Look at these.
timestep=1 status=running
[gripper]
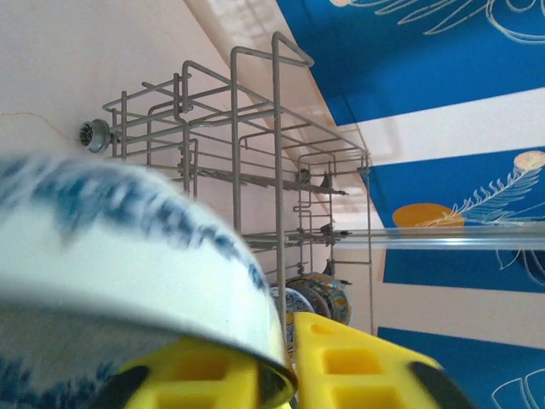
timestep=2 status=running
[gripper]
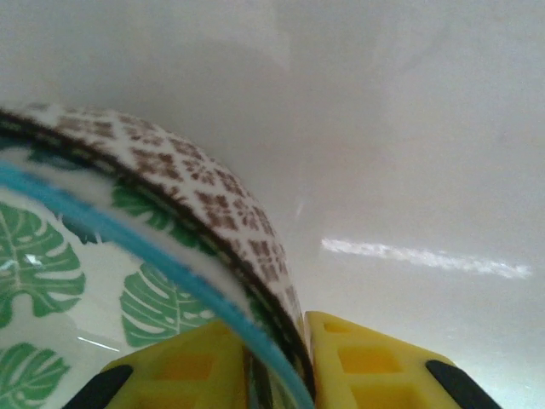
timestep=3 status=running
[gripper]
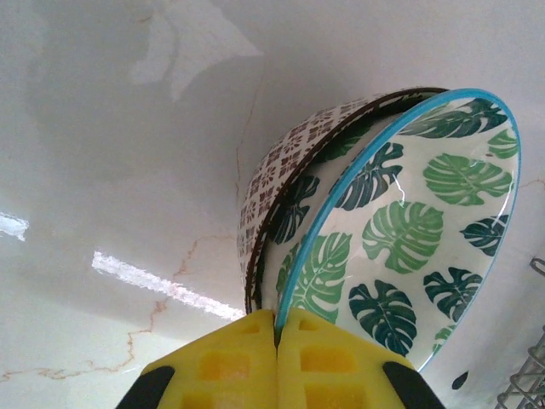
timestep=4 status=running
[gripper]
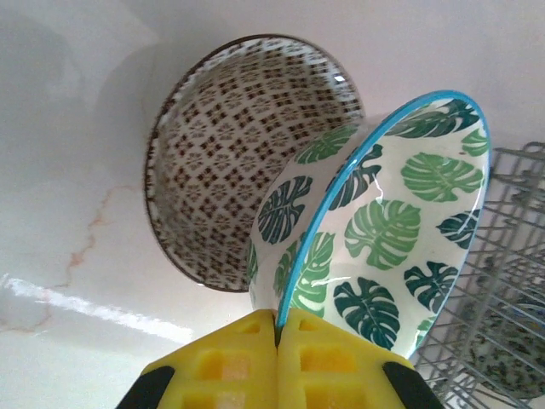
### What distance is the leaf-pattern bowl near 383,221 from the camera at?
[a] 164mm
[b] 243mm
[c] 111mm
a

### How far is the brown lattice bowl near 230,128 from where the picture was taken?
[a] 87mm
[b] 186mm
b

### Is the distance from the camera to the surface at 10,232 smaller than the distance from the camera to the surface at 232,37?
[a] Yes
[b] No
a

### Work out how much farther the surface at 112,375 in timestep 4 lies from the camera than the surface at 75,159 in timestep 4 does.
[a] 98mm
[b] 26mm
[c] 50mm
c

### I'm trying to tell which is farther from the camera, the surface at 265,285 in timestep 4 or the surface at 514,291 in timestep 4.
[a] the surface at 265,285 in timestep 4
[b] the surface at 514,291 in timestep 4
b

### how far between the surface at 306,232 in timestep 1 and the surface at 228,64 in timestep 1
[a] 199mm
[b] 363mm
b

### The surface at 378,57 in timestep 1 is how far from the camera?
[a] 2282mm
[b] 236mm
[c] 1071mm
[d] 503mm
d

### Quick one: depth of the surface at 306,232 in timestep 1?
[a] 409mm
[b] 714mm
b

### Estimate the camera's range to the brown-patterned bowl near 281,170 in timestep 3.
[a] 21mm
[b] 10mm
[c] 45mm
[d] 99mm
d

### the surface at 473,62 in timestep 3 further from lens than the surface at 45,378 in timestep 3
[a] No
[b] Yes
b

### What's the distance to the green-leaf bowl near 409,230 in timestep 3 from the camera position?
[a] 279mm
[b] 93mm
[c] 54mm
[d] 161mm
d

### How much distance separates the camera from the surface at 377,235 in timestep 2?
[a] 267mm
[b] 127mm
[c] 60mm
b

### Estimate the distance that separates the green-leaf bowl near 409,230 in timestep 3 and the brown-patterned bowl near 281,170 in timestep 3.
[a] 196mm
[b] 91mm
b

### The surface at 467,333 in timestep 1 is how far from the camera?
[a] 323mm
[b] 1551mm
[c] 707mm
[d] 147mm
c

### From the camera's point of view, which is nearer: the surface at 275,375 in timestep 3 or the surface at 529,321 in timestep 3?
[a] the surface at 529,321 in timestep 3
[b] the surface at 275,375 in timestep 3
b

